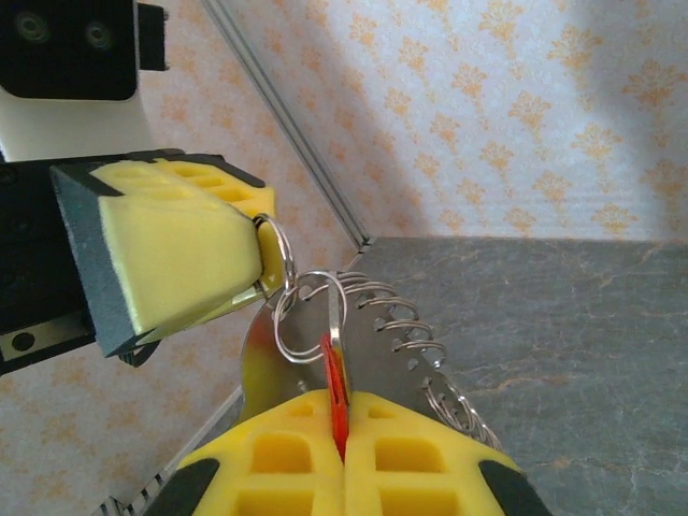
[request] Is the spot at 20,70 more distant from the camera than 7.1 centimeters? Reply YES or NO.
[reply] YES.
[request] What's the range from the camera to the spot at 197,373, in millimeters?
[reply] 829 millimeters.
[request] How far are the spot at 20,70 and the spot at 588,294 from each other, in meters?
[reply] 0.616 meters.
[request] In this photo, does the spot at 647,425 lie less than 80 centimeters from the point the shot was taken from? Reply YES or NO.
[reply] YES.
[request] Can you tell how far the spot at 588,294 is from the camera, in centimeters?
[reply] 56.2 centimeters.
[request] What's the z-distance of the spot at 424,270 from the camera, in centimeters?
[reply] 79.4 centimeters.
